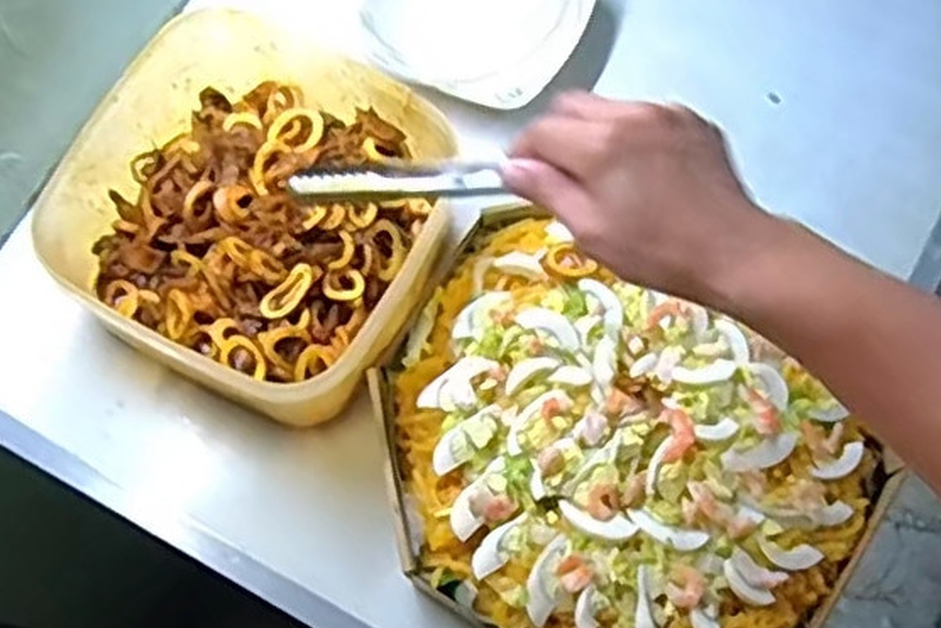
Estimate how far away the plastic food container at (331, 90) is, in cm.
60.8
